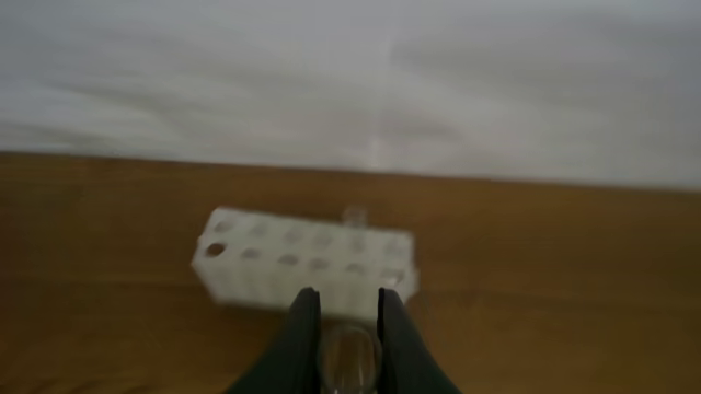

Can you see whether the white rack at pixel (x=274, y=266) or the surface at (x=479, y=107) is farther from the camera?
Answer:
the surface at (x=479, y=107)
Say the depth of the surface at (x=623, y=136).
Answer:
43.2 cm
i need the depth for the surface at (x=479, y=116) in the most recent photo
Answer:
41.2 cm
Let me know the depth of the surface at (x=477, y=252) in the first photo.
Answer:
41.8 cm
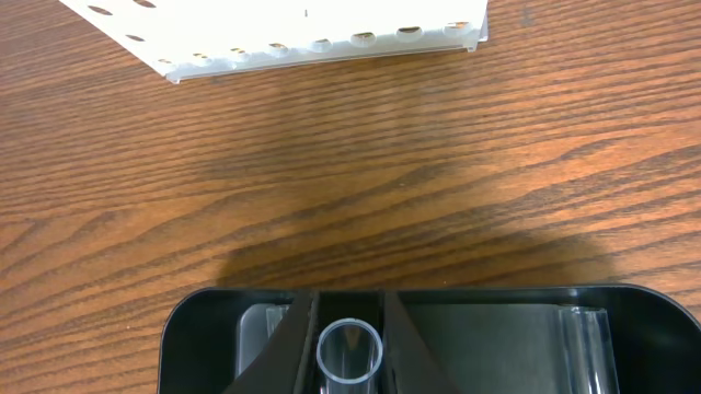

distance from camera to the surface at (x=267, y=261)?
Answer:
18.5 cm
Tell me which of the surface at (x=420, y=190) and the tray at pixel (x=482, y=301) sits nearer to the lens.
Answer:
the tray at pixel (x=482, y=301)
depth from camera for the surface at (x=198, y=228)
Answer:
19.9 cm
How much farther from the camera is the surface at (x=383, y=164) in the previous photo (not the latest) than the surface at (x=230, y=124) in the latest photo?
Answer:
26.8 cm
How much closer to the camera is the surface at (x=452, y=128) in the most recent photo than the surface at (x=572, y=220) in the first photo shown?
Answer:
27.4 cm
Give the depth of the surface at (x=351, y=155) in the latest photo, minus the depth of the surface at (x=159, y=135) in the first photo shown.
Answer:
-25.3 cm
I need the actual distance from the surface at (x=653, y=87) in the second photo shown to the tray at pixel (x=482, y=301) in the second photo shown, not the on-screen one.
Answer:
12.9 cm
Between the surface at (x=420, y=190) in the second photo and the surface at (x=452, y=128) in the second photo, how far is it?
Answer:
3.7 cm
